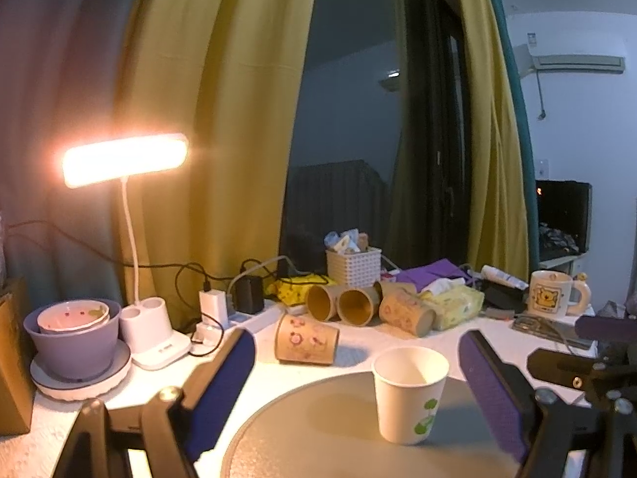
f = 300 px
To line the brown paper cup at (303,339) up horizontally with the phone at (553,331) in the image, which way should it slide, right or left? right
If a robot correctly reported which side of the phone at (553,331) the brown paper cup at (303,339) is on, what did it report, left or right? left
